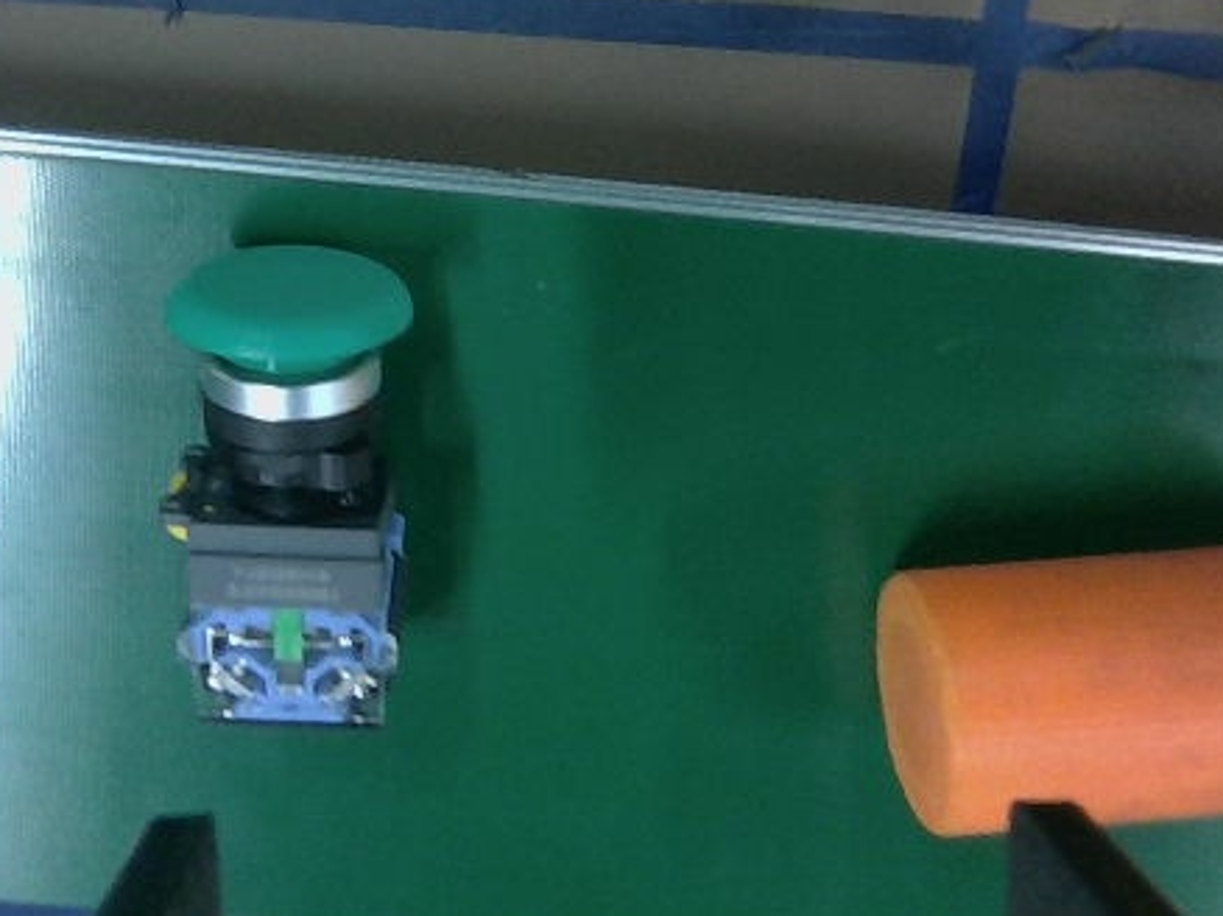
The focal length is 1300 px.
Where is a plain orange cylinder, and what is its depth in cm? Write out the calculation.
Position in the image: (1188, 682)
Endpoints: (1131, 557), (1151, 819)
Span in pixels = √((1151 − 1131)² + (819 − 557)²) = 263 px
Physical span ≈ 4.4 cm
Distance = focal length × physical span / span in pixels = 1300 × 4.4 / 263 = 21.7 cm
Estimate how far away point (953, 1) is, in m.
0.282
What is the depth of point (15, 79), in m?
0.284
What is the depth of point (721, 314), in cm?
23.1
